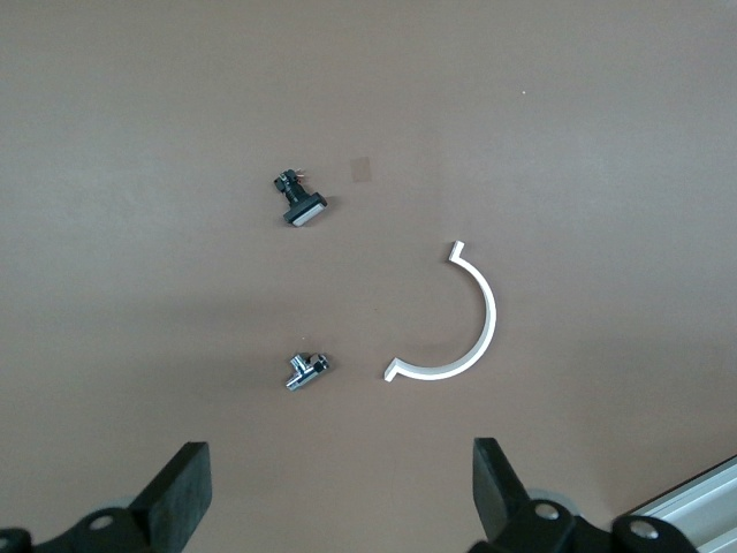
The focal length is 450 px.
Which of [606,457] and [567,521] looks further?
[606,457]

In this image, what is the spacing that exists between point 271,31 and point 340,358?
408 millimetres

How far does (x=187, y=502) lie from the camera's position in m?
0.132

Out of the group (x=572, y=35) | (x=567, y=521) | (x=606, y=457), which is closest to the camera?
(x=567, y=521)

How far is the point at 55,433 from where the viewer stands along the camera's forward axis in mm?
600

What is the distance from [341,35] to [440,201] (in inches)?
9.04

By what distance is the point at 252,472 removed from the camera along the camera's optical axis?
1.954 ft

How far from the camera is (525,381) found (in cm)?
56.6

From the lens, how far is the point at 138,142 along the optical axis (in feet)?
1.811

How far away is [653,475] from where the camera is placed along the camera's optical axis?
1.879 ft

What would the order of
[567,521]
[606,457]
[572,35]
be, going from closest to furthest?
[567,521], [572,35], [606,457]

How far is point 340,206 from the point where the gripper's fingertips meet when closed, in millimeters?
417

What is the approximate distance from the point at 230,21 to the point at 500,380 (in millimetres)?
552

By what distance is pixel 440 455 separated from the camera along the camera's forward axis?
58.2cm

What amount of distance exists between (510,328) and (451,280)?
0.316 feet

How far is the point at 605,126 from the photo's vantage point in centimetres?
52.7

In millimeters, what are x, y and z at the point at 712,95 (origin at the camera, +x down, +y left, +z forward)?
(-218, -398, 518)

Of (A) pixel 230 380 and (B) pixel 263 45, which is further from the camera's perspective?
(A) pixel 230 380

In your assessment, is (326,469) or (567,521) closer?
(567,521)

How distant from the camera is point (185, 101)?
54.4 centimetres

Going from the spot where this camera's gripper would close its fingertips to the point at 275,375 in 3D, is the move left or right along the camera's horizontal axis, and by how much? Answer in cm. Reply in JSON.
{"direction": "left", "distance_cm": 11.5}

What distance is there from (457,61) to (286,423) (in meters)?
0.499

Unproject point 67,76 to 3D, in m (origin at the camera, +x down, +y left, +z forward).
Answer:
(-0.253, 0.376, 0.546)

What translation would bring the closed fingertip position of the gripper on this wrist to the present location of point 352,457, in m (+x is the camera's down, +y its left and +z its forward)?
(0.171, 0.015, 0.423)

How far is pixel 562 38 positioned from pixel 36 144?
657 mm

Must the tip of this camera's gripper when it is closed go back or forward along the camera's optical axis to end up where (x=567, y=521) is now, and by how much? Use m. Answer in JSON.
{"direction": "back", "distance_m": 0.063}

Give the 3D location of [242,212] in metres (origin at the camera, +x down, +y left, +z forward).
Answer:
(-0.086, 0.162, 0.557)
